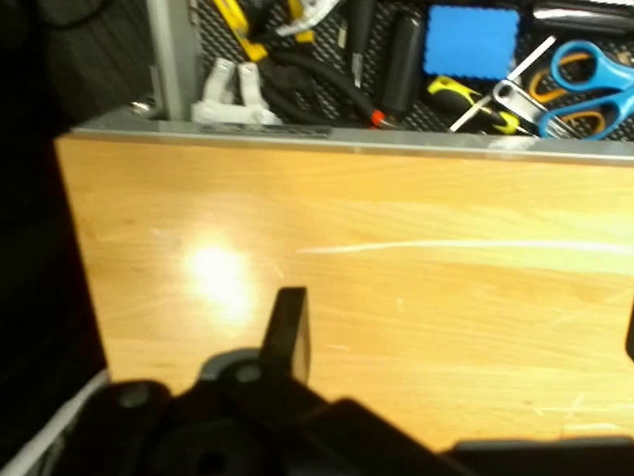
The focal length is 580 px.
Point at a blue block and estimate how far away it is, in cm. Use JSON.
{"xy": [471, 33], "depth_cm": 41.2}
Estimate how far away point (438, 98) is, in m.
0.440
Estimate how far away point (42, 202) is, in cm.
110.2
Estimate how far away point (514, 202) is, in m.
0.384
